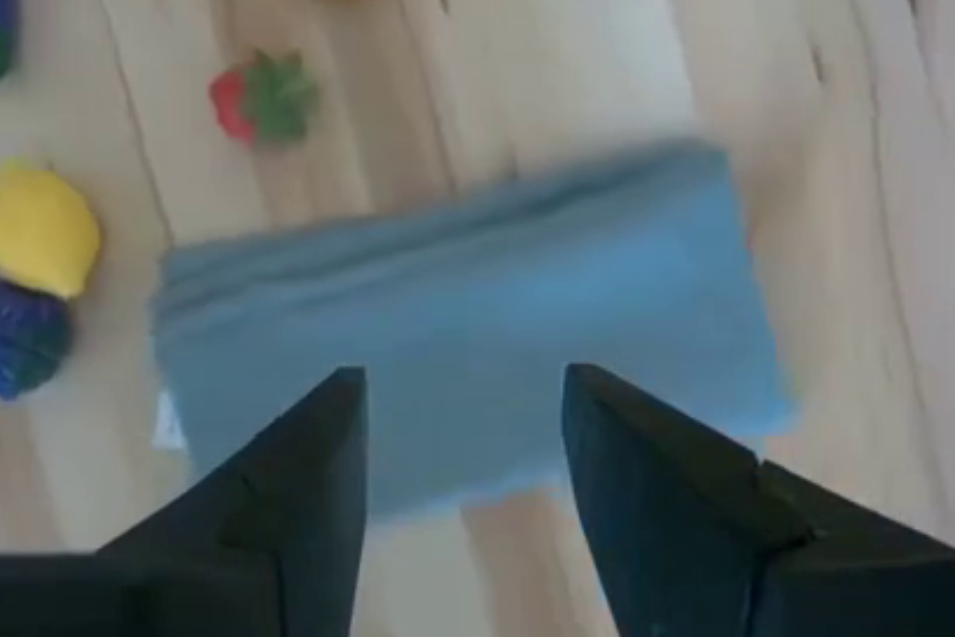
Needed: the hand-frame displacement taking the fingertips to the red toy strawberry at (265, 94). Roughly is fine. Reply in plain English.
To get to the red toy strawberry at (265, 94): 6 centimetres to the left, 1 centimetre up and 20 centimetres forward.

